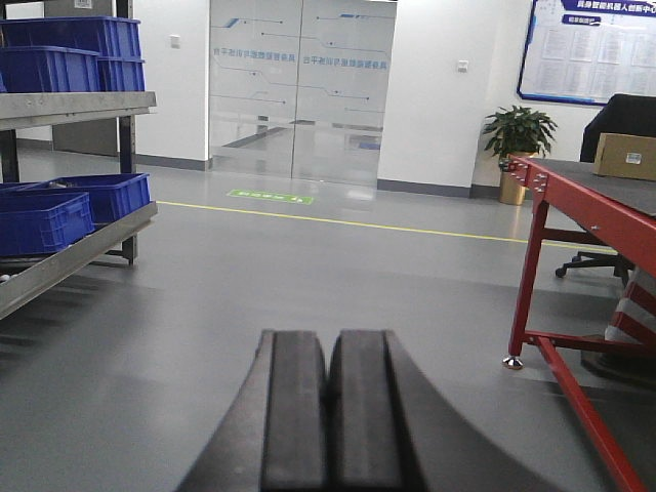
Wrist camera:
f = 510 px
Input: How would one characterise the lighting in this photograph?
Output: Bright and fairly even.
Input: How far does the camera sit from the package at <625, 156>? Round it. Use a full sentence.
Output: The range from the camera to the package at <625, 156> is 1.8m.
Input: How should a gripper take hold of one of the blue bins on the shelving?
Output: Grasp it firmly by the rim.
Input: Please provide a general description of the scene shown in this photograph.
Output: The photograph shows a spacious indoor work area with a smooth grey floor, white walls and glass panels bearing Chinese text. Blue plastic bins rest on metal shelving to the left, while a red-framed table holding a cardboard box stands to the right. A potted plant is visible towards the back, and dark gripper fingers occupy the lower centre of the view.
